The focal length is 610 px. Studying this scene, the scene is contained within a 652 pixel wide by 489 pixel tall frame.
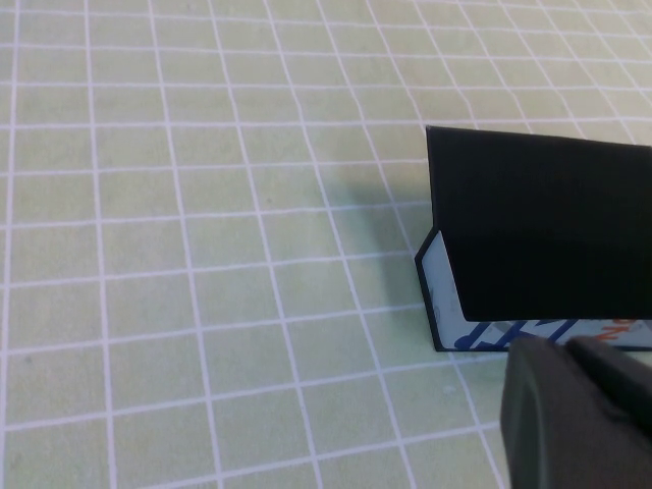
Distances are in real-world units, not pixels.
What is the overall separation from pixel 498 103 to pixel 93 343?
0.369m

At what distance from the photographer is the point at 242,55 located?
47.7cm

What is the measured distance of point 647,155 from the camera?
405mm

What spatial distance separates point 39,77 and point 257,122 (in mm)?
148

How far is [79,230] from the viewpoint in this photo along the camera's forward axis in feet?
1.181

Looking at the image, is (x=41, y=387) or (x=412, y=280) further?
(x=412, y=280)

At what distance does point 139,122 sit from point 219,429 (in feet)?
0.712

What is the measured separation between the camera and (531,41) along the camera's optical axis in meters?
0.578

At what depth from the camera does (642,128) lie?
1.770 ft

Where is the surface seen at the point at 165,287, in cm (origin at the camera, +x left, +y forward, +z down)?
(8.9, 35.1, 2.0)

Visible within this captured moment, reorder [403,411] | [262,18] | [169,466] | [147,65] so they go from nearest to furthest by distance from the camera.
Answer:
[169,466]
[403,411]
[147,65]
[262,18]

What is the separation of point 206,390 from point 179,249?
90 mm

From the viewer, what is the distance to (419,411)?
341mm

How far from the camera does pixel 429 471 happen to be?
1.060ft

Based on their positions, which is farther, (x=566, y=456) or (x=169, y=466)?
(x=169, y=466)

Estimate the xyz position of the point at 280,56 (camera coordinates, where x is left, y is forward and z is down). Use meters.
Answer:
(0.033, 0.486, -0.155)

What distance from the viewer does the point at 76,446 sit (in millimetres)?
294

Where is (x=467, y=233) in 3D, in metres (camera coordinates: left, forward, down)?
(-0.081, 0.344, -0.011)

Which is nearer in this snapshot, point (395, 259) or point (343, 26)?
point (395, 259)

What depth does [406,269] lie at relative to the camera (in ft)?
1.293

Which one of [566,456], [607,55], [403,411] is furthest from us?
[607,55]

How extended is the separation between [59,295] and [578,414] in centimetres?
30.8

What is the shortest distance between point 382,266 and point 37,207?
0.210 meters
